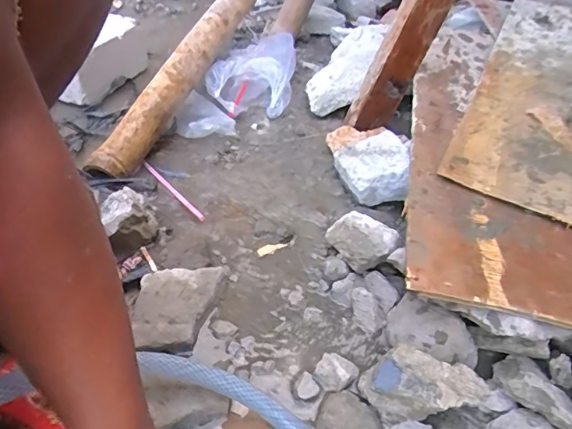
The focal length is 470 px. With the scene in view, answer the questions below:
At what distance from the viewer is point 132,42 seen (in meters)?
1.05

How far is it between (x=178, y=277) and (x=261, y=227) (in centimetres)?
14.6

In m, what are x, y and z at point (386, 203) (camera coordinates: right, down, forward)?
(0.147, -0.017, 0.691)

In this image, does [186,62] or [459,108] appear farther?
[186,62]

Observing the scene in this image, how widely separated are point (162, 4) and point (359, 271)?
1067 millimetres

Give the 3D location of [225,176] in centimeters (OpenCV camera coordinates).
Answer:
(-9.7, -6.0, 75.3)

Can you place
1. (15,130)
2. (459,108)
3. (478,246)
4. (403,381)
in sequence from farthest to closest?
(459,108)
(478,246)
(403,381)
(15,130)

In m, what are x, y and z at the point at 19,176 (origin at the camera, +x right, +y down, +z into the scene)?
(-0.142, -0.020, 0.250)

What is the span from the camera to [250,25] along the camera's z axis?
4.180 ft

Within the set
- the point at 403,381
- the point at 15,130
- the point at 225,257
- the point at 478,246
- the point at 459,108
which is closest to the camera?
the point at 15,130

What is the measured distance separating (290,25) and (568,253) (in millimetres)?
845

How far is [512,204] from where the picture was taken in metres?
0.56

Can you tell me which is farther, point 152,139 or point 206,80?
point 206,80

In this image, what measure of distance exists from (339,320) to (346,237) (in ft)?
0.34

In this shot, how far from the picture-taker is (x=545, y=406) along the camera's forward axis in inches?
17.03

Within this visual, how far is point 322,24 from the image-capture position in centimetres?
123.3

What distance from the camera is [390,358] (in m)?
0.45

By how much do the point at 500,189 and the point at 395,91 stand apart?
312mm

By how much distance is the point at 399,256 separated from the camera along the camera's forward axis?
1.820 feet

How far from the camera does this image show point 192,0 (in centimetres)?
136.3

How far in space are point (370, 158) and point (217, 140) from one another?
0.946ft

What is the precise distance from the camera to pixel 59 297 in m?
0.26

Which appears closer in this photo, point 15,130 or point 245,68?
point 15,130
